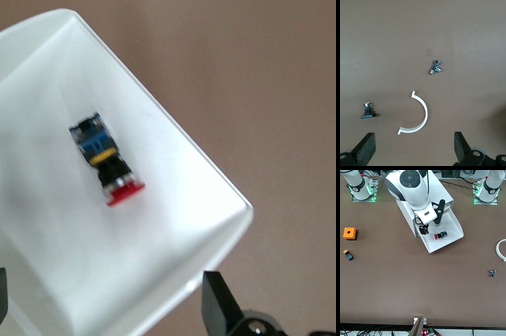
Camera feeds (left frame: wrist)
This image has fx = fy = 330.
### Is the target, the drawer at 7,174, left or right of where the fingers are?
Left

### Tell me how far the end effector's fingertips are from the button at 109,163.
Around 13.0 cm

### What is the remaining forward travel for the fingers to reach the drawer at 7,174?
Around 16.6 cm

